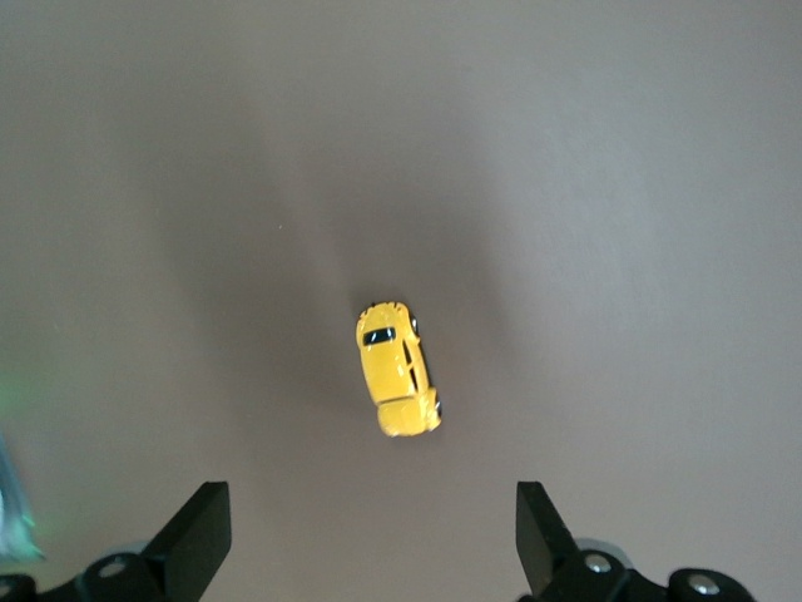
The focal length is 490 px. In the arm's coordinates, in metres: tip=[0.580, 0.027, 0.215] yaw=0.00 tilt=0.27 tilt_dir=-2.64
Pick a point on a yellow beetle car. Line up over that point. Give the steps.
Yellow beetle car: pixel (389, 341)
Going straight down, the gripper lands at: (458, 326)
Error right in the image ≈ -0.047 m
Error up in the image ≈ -0.006 m
Image right, in the arm's axes = (cos(yaw), sin(yaw)) = (cos(0.00), sin(0.00)) = (1.000, 0.000)
Image up, in the arm's axes = (-sin(yaw), cos(yaw)) = (0.000, 1.000)
Move = error right × image right + error up × image up = -0.047 × (1.000, 0.000) + (-0.006) × (0.000, 1.000) = (-0.047, -0.006) m
Target = tip + move = (0.580, 0.027) + (-0.047, -0.006) = (0.533, 0.021) m
Length of the move = √((-0.047)² + (-0.006)²) = 0.047 m
Lined up already (within 0.02 m)? 0.047 ≥ 0.02, so no
